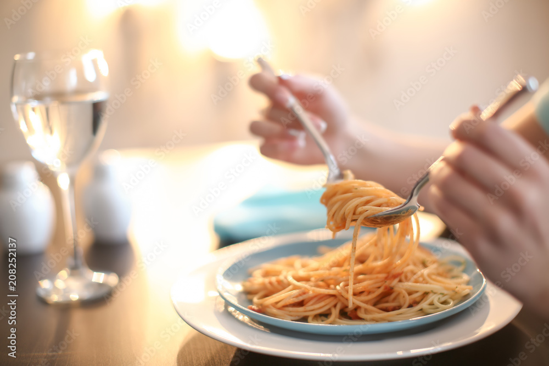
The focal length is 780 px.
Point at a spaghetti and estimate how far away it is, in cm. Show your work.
Position in the image: (359, 269)
Edge pixels: (242, 284), (460, 258)
Span in the image = sqrt((460 - 242)**2 + (284 - 258)**2) = 220 px
Physical span ~ 18.0 cm
Distance from the camera = focal length * physical span / span in the image = 780 * 18.0 / 220 = 63.8 cm
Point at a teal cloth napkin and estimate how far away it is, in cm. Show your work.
Position in the image: (272, 214)
Edge pixels: (213, 226), (322, 204)
Span in the image = sqrt((322 - 213)**2 + (226 - 204)**2) = 111 px
Physical span ~ 11.8 cm
Distance from the camera = focal length * physical span / span in the image = 780 * 11.8 / 111 = 82.9 cm
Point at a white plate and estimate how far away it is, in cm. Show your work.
Position in the image: (333, 348)
Edge pixels: (174, 301), (503, 326)
Span in the image = sqrt((503 - 174)**2 + (326 - 301)**2) = 330 px
Physical span ~ 23.6 cm
Distance from the camera = focal length * physical span / span in the image = 780 * 23.6 / 330 = 55.8 cm
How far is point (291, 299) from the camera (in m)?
0.62
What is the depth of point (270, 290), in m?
0.64
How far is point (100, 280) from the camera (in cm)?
70.9
